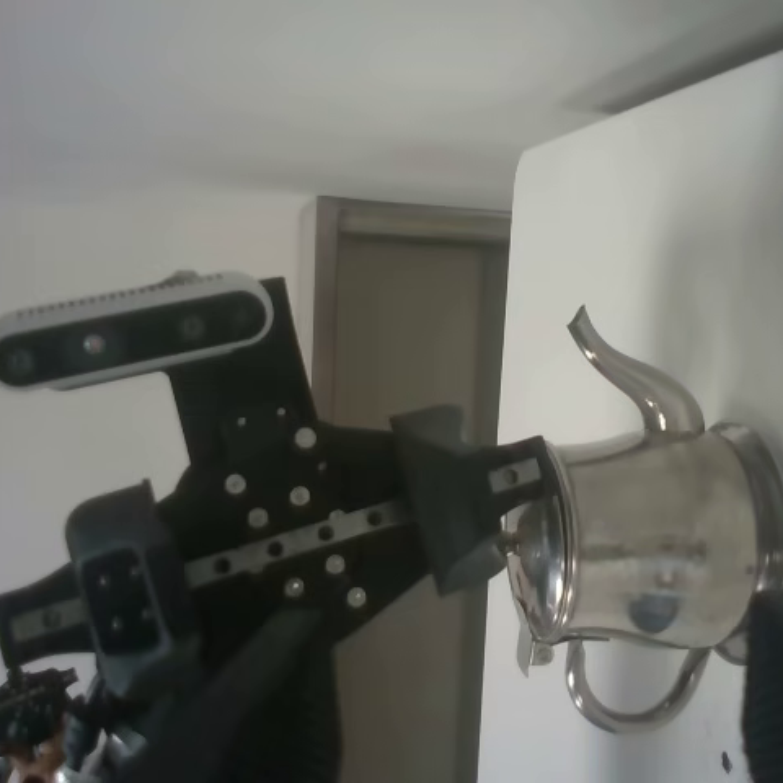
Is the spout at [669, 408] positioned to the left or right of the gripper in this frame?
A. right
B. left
A
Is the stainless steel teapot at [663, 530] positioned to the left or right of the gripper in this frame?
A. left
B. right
B
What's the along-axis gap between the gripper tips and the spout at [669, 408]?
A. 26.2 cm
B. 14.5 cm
A
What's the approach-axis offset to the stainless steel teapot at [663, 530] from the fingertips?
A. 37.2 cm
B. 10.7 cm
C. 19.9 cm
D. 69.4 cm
C
